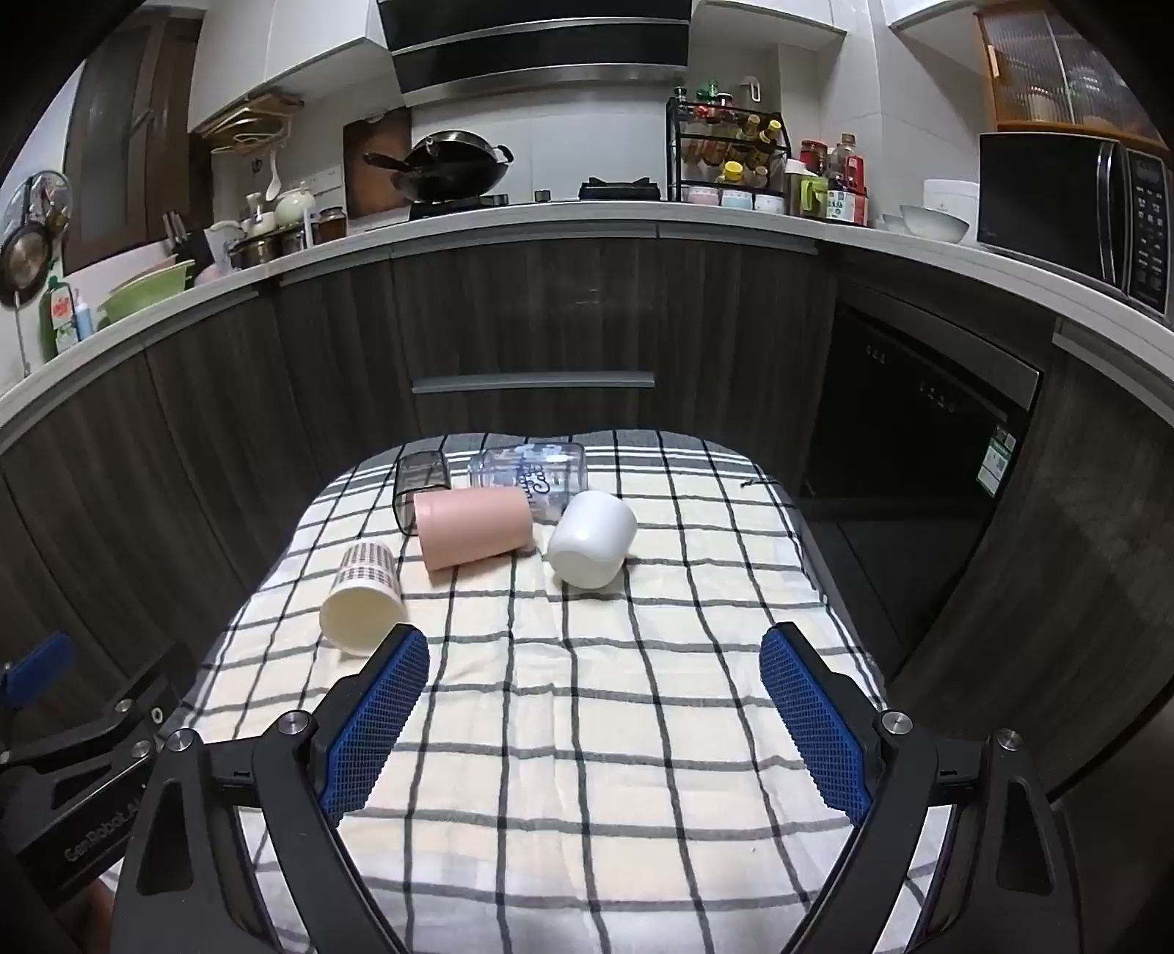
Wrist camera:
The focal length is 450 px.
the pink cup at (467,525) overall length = 4.0 in.
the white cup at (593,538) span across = 2.4 in.
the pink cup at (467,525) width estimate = 2.5 in.
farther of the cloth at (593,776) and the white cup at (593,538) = The white cup.
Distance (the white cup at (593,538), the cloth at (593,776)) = 7.3 in.
